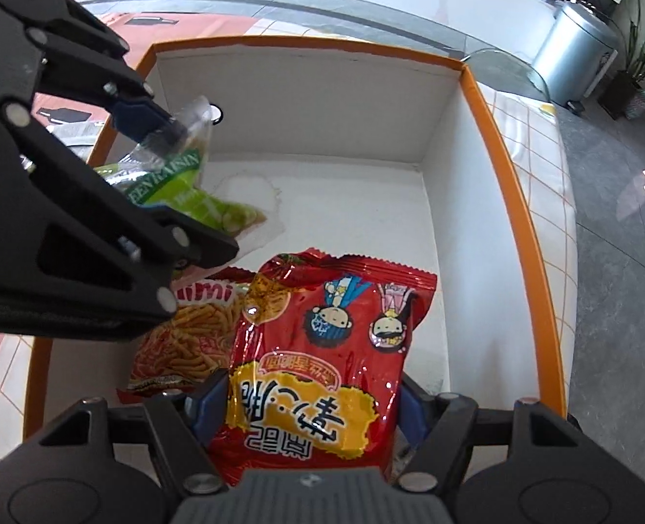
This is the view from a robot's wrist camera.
Query: i need the depth for the point at (403, 323)
Measure in cm. A rough figure will do. Say it as you would aloud.
Result: Thirteen centimetres.
Query: Does the point at (139, 133) fall at a range of less than 6 centimetres from the camera? Answer yes or no.
Result: No.
Query: Tell me the distance from the camera to the point at (301, 90). Measure in cm. A rough figure will do. Say it as you would aloud.
Result: Twenty-four centimetres.
Query: Taking 260 centimetres as the threshold, is the point at (504, 74) beyond it from the camera? Answer yes or no.
Result: No.
